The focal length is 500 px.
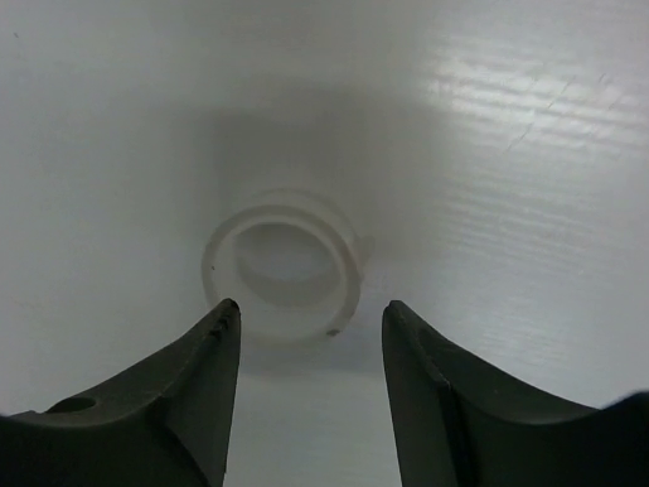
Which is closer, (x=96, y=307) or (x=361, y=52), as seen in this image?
(x=361, y=52)

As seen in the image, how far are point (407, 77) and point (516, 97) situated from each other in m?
0.03

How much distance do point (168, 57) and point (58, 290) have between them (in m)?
0.10

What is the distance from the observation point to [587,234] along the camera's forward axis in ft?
0.51

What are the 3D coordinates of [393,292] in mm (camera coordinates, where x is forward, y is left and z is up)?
(170, -24, -16)

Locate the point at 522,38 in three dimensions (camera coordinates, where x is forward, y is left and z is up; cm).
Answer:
(13.8, -5.5, 5.7)

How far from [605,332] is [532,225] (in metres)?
0.05

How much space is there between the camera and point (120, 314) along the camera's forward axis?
0.605 ft

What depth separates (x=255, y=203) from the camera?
0.16 metres

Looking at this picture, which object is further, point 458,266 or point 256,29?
point 458,266

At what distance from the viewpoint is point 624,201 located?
15.1 centimetres

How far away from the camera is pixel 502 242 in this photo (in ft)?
0.52

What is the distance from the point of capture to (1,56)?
153mm

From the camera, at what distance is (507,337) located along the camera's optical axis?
17.2 centimetres

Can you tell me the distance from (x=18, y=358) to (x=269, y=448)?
0.11 meters

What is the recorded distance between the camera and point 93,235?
0.568 feet

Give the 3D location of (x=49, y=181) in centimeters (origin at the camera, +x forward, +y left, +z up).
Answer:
(16.7, 9.4, 2.1)

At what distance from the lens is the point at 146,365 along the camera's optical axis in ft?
0.31

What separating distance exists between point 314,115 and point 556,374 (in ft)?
0.40

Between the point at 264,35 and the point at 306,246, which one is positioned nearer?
the point at 264,35

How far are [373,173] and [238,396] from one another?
10.2cm
